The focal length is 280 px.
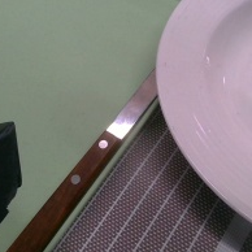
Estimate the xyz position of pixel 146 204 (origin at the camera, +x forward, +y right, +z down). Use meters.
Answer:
(0.176, 0.013, 0.048)

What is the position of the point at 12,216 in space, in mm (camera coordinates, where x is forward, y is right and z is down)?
(181, -72, 57)

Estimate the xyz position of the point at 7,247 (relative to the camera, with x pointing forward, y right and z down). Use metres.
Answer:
(0.174, -0.072, 0.073)

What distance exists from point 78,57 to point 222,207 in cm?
15.2

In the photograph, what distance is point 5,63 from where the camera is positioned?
23.0 centimetres

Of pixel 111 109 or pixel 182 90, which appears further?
pixel 111 109

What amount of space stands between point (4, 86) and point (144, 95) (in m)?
0.111

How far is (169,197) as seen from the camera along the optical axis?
17.6cm

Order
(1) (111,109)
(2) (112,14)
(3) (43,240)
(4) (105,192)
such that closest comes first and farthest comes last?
1. (3) (43,240)
2. (4) (105,192)
3. (1) (111,109)
4. (2) (112,14)

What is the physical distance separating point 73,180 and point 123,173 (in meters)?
0.033

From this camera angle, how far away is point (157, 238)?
16.8 centimetres

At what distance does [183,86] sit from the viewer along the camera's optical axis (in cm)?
17.2

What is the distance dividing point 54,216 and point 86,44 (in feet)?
0.443

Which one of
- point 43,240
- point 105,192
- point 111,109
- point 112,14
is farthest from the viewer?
point 112,14

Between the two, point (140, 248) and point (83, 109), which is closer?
point (140, 248)

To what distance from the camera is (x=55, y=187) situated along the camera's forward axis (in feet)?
0.607

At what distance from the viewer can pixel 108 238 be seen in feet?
0.560

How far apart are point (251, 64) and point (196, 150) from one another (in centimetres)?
8.8

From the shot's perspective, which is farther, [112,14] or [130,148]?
[112,14]

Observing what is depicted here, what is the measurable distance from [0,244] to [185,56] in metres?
0.164

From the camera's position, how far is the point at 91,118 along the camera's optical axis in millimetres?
203

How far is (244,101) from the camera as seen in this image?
18.8 cm

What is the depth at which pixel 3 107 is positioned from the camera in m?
0.213
